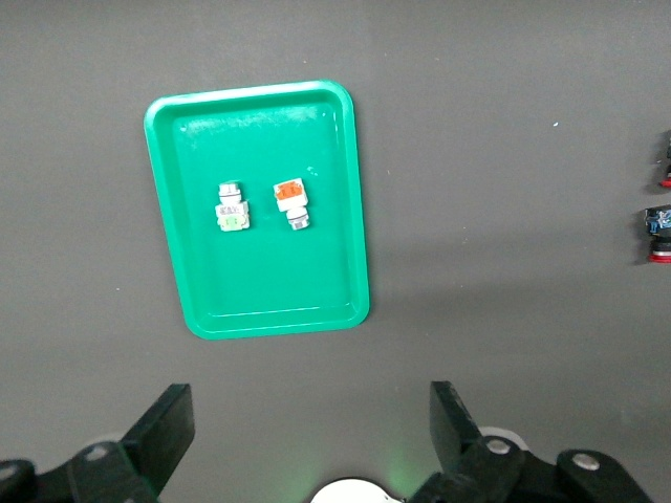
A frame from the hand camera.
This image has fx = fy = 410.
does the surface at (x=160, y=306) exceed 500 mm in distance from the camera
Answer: yes
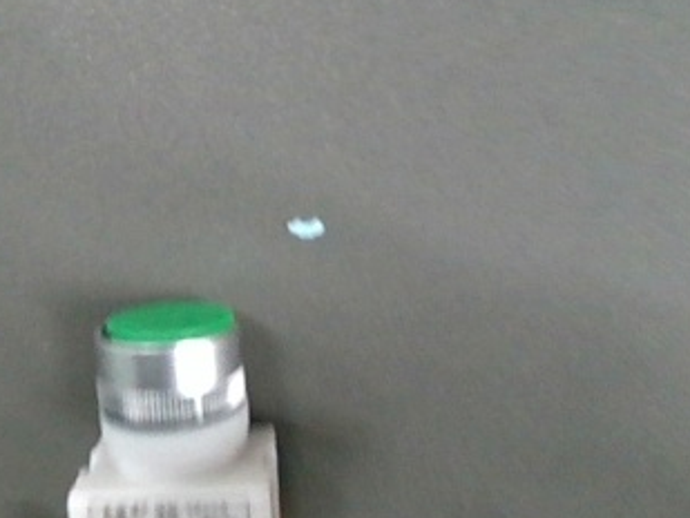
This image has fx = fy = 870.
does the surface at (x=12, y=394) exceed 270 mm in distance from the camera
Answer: no
